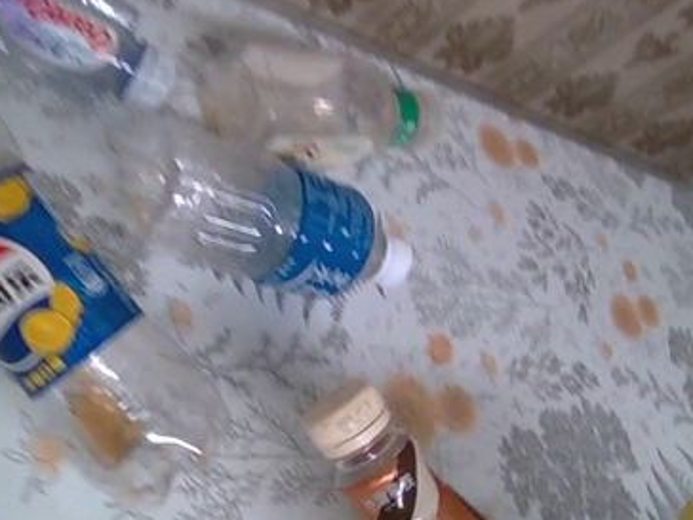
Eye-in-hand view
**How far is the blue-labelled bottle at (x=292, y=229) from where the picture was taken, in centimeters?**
36.1

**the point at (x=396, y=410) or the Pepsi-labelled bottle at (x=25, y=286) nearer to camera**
Pepsi-labelled bottle at (x=25, y=286)

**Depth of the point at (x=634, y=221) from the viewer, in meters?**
0.718

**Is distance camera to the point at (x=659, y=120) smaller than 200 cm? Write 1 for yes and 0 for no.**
1

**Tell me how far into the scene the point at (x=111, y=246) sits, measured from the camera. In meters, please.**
0.359

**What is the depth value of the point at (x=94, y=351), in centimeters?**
27.1

